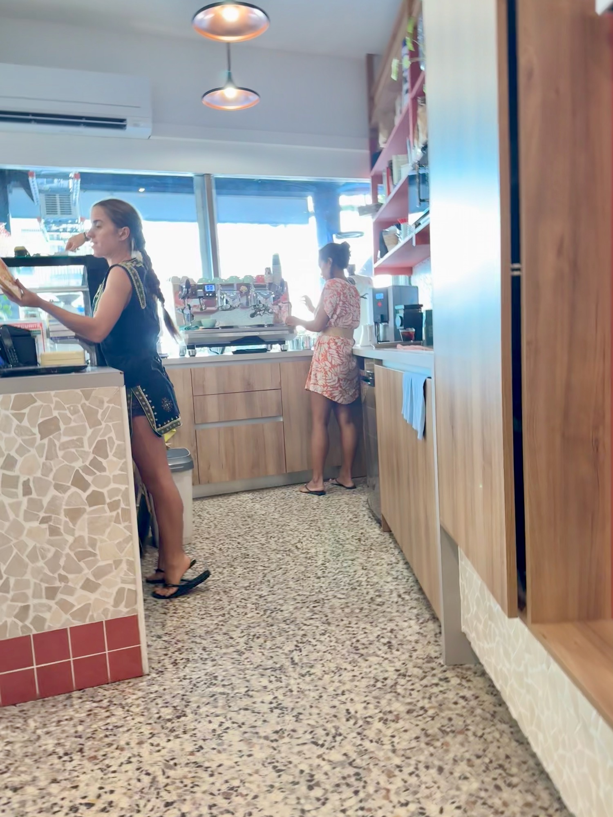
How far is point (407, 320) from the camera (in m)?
2.561
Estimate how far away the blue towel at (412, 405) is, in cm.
173.2
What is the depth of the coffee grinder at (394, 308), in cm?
293.8
